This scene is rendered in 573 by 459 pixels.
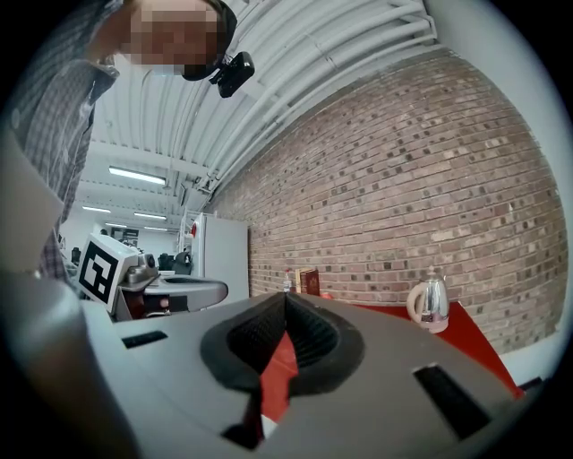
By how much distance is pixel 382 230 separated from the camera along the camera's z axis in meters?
0.669

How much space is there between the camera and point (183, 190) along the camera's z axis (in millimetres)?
2504

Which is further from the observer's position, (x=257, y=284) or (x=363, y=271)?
(x=257, y=284)

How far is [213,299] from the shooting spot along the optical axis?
5.87 inches

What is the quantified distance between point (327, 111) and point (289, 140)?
1.561 feet

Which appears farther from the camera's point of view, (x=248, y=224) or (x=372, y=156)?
(x=248, y=224)

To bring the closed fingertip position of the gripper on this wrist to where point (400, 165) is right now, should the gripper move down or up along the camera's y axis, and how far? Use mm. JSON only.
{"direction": "up", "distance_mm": 412}

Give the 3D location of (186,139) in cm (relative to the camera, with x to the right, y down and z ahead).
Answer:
(-154.8, -137.4, 161.5)

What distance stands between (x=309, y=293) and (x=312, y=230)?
448 millimetres

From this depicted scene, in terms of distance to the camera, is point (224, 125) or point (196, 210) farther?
point (196, 210)

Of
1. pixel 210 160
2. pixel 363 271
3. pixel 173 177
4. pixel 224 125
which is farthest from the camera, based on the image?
pixel 173 177

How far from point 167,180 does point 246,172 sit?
1714mm

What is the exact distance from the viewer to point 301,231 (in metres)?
1.083

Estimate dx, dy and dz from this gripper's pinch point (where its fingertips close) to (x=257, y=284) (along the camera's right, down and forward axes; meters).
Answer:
(-0.309, 0.584, 1.318)

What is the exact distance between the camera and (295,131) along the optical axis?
4.093 feet

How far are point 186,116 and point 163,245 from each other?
384.1 cm

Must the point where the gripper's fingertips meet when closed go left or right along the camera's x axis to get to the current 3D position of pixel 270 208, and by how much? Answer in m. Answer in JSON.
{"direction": "left", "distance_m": 0.148}

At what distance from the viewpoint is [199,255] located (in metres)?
1.117

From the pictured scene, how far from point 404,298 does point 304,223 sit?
2.700ft

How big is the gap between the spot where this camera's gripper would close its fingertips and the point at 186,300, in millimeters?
116

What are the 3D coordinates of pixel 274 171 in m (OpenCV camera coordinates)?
(-0.124, -0.606, 1.411)

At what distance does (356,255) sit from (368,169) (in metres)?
0.546

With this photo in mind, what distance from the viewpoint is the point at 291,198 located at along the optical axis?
3.921 feet

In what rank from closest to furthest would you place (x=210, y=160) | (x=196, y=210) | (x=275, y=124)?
(x=275, y=124) → (x=210, y=160) → (x=196, y=210)

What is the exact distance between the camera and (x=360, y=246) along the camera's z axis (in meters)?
0.751

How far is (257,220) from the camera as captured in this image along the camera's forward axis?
1.541 m

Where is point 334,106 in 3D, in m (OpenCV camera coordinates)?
(0.434, -1.082, 0.933)
